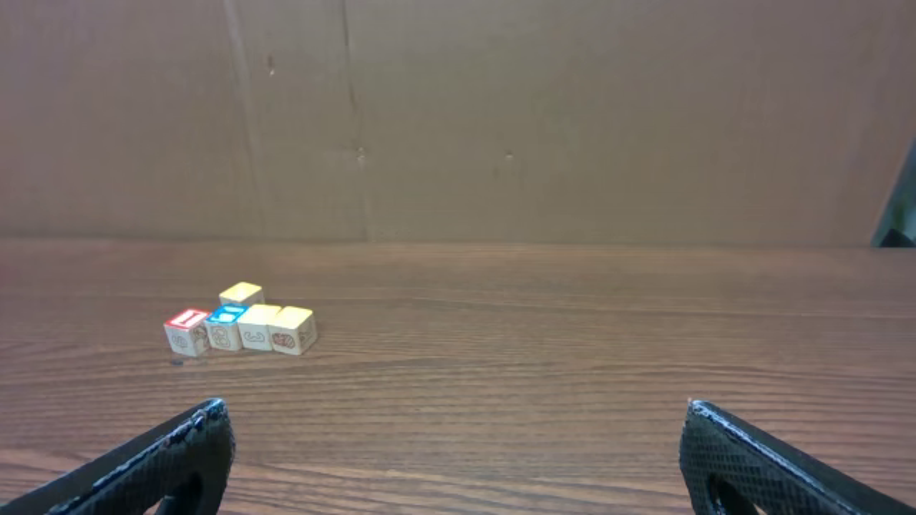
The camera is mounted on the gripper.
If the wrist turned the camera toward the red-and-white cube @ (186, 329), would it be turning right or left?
left
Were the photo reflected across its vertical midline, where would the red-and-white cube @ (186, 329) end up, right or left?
right
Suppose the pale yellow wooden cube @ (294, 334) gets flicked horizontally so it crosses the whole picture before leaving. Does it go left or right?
right
